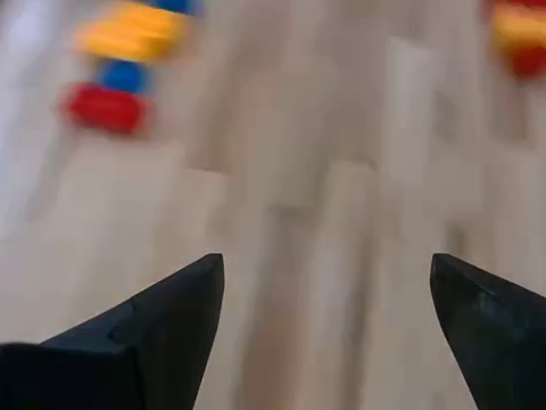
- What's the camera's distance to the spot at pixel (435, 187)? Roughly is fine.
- 30cm
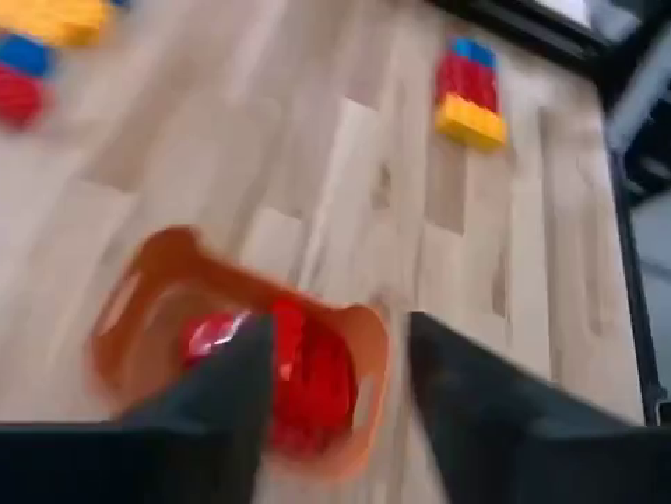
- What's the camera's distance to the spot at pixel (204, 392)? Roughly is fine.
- 6cm
